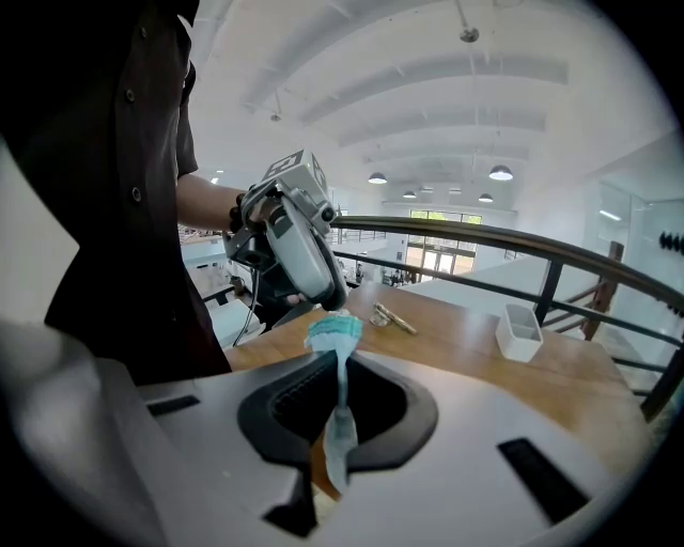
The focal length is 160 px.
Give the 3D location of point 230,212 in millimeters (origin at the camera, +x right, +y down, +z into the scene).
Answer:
(-160, -81, 196)

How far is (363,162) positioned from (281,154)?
2824 mm

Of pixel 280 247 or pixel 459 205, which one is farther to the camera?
pixel 459 205

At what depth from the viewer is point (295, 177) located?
0.155 meters

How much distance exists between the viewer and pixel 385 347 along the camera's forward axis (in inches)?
13.01

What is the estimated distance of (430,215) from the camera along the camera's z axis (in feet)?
19.011

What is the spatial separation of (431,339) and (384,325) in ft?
0.406

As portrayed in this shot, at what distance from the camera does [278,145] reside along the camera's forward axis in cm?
362.8

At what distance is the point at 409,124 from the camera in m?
2.937

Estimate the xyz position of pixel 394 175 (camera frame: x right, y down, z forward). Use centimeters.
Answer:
(195.7, -348.3, 539.8)

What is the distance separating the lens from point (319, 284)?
114 millimetres

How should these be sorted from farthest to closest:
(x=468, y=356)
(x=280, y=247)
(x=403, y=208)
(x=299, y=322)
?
(x=403, y=208) → (x=299, y=322) → (x=468, y=356) → (x=280, y=247)

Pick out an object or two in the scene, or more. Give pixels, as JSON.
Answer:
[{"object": "zipper pouch", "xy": [333, 328]}]

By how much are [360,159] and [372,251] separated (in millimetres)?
3448

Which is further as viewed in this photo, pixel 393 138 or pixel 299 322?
pixel 393 138

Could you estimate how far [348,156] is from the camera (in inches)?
185.82

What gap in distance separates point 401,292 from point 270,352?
499mm

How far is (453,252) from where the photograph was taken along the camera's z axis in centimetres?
549.9
